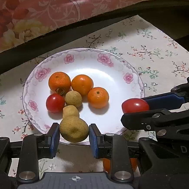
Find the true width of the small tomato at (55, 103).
0.026 metres
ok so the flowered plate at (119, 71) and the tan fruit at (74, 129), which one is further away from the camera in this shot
the flowered plate
